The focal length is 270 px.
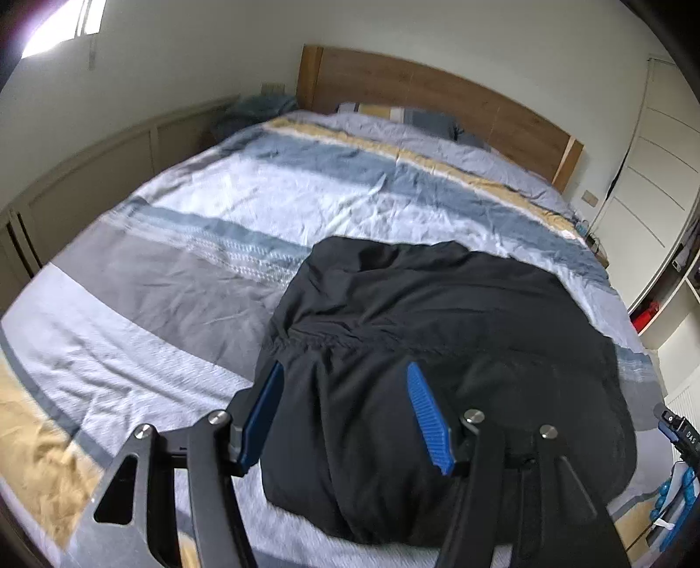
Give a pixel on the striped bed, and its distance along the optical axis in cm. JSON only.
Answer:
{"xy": [174, 271], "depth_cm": 33.7}

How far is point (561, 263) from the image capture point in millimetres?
647

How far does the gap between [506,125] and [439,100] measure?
42.5 cm

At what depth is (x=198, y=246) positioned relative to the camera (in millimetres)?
385

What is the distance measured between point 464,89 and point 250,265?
1536 millimetres

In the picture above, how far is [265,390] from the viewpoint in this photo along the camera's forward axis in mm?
89

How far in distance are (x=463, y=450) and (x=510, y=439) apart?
18mm

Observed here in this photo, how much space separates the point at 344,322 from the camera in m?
0.227

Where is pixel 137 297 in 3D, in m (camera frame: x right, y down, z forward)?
(-0.294, 0.004, 0.291)

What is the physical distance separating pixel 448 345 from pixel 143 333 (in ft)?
1.109

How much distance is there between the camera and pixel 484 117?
1.146 meters

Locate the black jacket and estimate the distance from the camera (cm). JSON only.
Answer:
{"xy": [437, 349], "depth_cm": 18.9}

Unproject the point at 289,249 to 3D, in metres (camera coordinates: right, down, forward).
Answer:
(-0.094, -0.073, 0.426)

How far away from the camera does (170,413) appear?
214 millimetres

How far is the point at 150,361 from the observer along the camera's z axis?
9.55 inches

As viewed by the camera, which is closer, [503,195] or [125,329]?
[125,329]

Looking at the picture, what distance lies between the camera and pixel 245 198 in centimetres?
51.3

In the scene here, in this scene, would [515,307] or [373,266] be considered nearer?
[515,307]

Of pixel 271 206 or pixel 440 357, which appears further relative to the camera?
pixel 271 206
